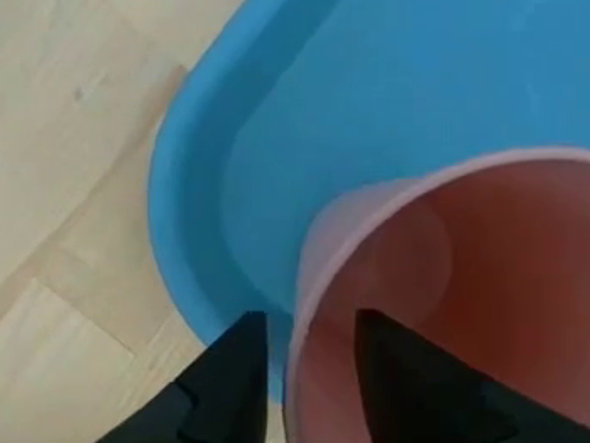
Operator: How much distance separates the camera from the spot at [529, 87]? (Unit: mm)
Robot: 201 millimeters from the camera.
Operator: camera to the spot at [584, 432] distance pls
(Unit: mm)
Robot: Its depth is about 63 millimeters.
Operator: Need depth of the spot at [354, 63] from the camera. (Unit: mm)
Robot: Close to 194 millimeters.
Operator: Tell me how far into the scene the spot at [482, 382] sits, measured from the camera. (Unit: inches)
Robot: The spot at [482, 382] sits about 2.9 inches away.
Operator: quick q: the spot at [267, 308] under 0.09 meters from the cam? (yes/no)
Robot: no
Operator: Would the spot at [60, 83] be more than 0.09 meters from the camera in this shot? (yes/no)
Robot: yes
